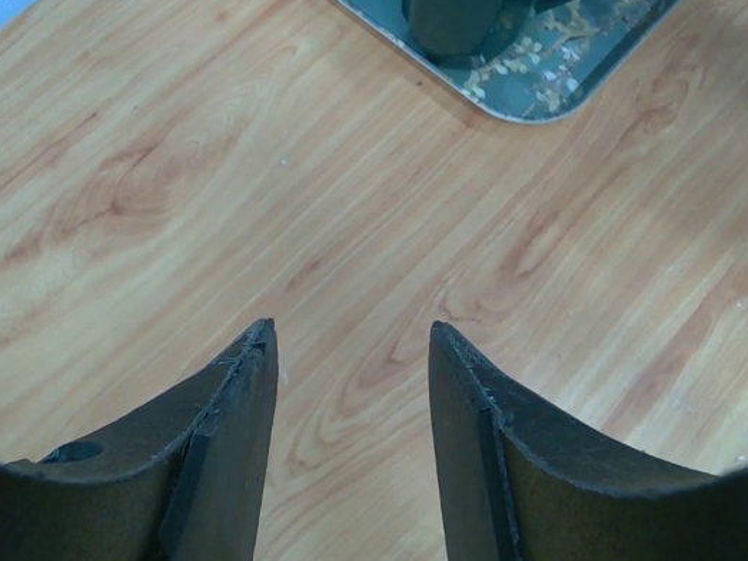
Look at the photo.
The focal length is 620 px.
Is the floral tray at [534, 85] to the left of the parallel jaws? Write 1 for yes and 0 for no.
0
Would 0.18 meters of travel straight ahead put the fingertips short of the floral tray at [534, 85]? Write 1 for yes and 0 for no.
1
